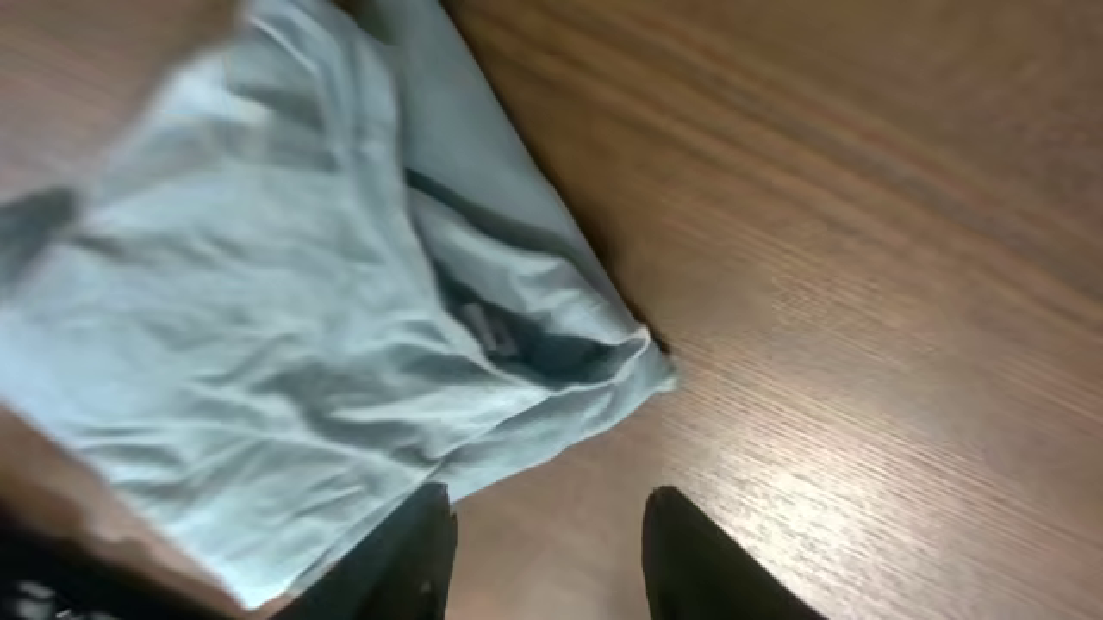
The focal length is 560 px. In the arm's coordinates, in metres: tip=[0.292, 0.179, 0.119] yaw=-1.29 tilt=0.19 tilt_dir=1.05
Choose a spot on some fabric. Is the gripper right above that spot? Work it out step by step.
Fabric: pixel (319, 326)
Going straight down, the gripper lands at: (591, 314)
Offset right in the picture ≈ -0.104 m
Offset up in the picture ≈ -0.008 m
Picture right, in the arm's axes = (cos(yaw), sin(yaw)) = (cos(-1.29), sin(-1.29)) = (0.277, -0.961)
Picture up, in the arm's axes = (-sin(yaw), cos(yaw)) = (0.961, 0.277)
Move = offset right × picture right + offset up × picture up = -0.104 × (0.277, -0.961) + (-0.008) × (0.961, 0.277) = (-0.036, 0.098) m
New position = tip + move = (0.292, 0.179) + (-0.036, 0.098) = (0.256, 0.277) m
Length of the move = √((-0.036)² + 0.098²) = 0.104 m
Lined up (within 0.02 m)? 0.104 ≥ 0.02, so no
